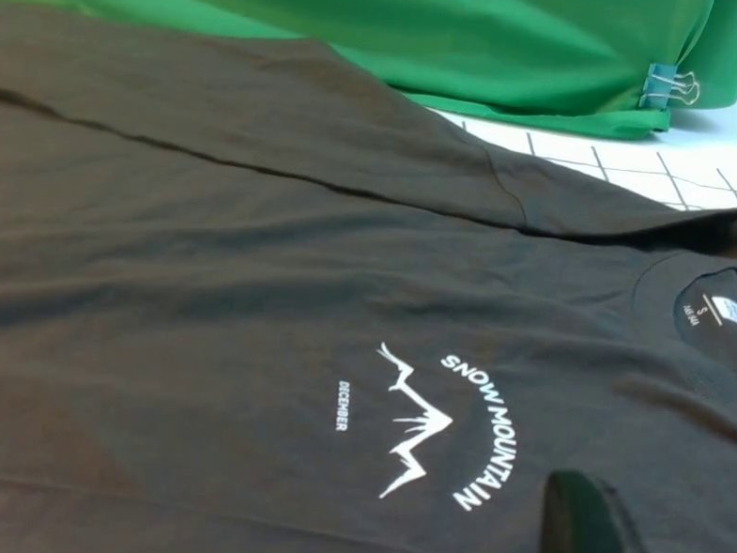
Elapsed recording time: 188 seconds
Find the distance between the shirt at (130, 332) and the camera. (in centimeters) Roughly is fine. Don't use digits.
thirty-six centimetres
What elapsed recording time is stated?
188 seconds
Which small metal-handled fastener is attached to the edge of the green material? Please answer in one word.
Clip
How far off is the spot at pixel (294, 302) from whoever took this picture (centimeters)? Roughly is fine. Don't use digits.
forty centimetres
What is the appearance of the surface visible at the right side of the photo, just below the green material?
White with dark grid lines
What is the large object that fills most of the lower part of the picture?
It is a dark shirt with a white printed design.
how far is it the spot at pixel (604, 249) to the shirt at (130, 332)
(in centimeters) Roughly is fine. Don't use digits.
twenty-eight centimetres
